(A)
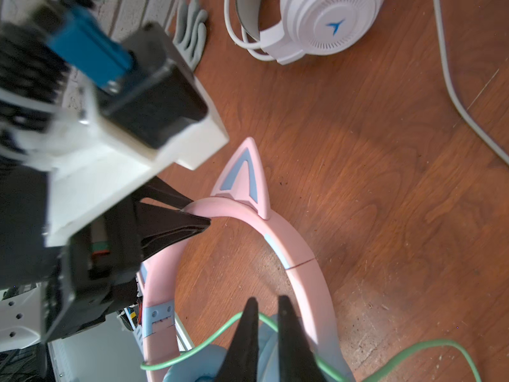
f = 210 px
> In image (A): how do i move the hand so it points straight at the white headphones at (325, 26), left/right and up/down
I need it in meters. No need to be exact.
right: 0.06 / up: 0.12
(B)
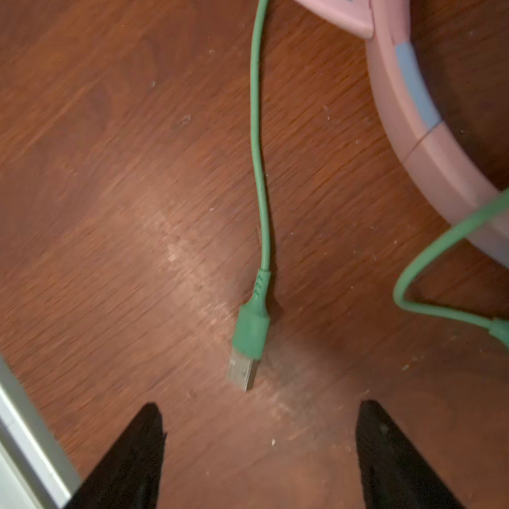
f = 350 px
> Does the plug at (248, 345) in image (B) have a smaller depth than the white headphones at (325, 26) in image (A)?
Yep
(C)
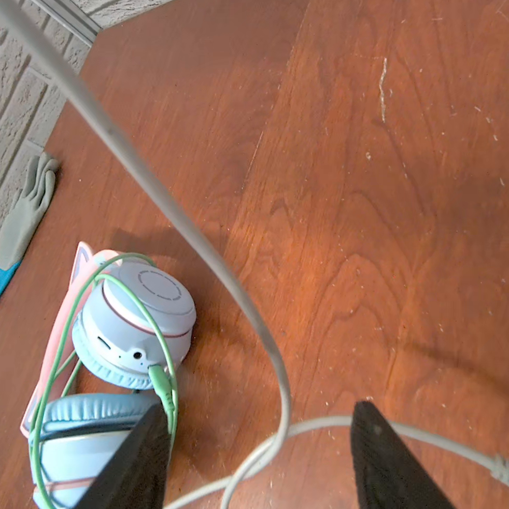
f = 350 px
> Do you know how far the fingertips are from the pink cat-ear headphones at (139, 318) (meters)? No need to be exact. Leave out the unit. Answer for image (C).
0.14
